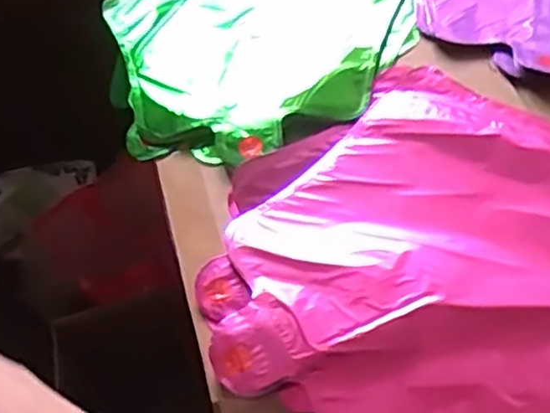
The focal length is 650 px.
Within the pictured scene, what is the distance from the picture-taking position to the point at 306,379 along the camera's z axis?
0.343 m

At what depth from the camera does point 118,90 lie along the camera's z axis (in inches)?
20.80

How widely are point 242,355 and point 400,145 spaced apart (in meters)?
0.173

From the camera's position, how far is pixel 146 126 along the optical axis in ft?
1.571

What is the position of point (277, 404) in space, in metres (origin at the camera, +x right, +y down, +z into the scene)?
(0.002, 0.106, 0.353)

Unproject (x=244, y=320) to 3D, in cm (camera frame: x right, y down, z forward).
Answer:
(-1.6, 6.3, 36.6)

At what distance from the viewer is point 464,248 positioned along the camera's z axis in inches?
14.72

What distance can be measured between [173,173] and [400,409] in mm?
220

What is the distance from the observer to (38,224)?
97.6 centimetres

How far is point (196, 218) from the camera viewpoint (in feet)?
1.391

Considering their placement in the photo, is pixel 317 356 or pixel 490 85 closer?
pixel 317 356

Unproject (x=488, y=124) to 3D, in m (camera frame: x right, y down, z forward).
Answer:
(0.143, -0.055, 0.425)

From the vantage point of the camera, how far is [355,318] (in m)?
0.357

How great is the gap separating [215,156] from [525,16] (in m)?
0.253

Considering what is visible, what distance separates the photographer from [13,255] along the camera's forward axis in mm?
972

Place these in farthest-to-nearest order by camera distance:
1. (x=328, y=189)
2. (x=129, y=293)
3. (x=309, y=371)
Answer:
1. (x=129, y=293)
2. (x=328, y=189)
3. (x=309, y=371)

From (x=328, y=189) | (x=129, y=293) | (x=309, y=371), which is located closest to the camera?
(x=309, y=371)

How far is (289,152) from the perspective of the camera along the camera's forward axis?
43.3cm

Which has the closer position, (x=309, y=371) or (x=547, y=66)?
(x=309, y=371)

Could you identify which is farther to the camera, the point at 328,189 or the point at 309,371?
the point at 328,189

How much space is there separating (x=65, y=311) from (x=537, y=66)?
733mm

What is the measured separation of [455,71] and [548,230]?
145mm

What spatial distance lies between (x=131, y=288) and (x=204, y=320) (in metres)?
0.573
